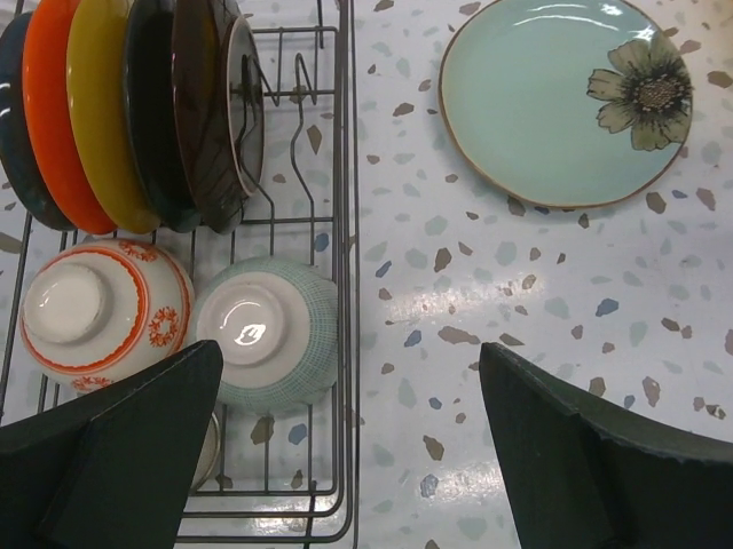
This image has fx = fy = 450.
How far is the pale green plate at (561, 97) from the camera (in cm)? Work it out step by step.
Actual size ≈ 19.6 cm
Edges: (440, 104), (692, 104)
Size in pixels = 692 − 440 = 252 px
Depth = focal length × actual size ÷ size in pixels = 450 × 19.6 ÷ 252 = 35.0 cm
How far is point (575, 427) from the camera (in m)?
0.081
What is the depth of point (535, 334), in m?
0.333
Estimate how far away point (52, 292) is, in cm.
26.2
